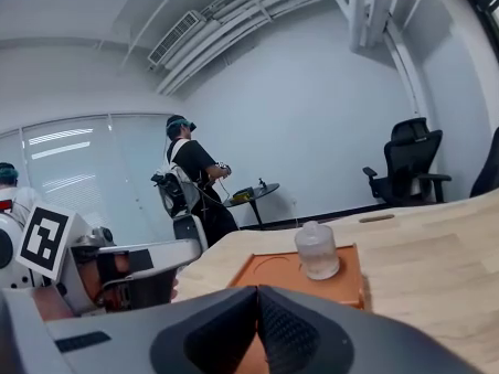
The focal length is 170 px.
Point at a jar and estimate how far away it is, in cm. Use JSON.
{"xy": [317, 250], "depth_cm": 25.1}
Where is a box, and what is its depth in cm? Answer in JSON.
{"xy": [276, 266], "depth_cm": 34.7}
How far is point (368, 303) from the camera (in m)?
0.236
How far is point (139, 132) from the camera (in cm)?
190.8
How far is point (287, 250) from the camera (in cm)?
52.5
